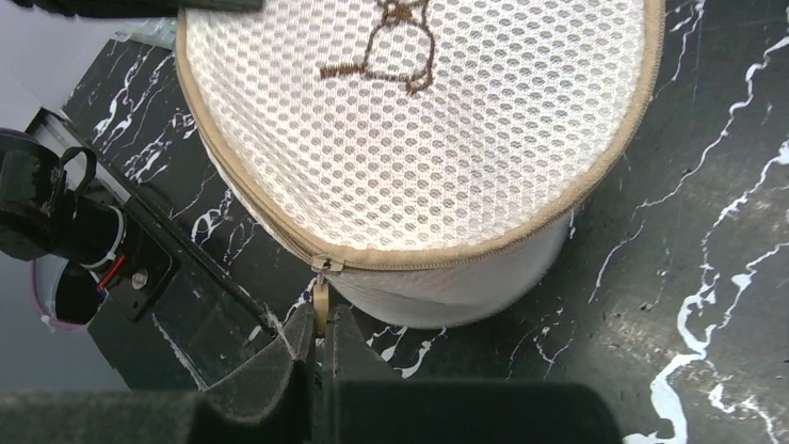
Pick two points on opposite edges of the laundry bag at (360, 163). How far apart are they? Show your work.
Actual size ≈ 12.3 cm
Opposite edges: (215, 163), (613, 163)
Size in pixels = 613 - 215 = 398 px
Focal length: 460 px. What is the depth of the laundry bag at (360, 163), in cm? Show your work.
Depth = focal length · actual size / size in pixels = 460 · 12.3 / 398 = 14.2 cm
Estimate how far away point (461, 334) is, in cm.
27.9
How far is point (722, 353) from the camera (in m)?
0.218
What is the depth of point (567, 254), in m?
0.264
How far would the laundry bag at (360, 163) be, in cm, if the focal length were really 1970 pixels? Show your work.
Depth = focal length · actual size / size in pixels = 1970 · 12.3 / 398 = 60.9 cm
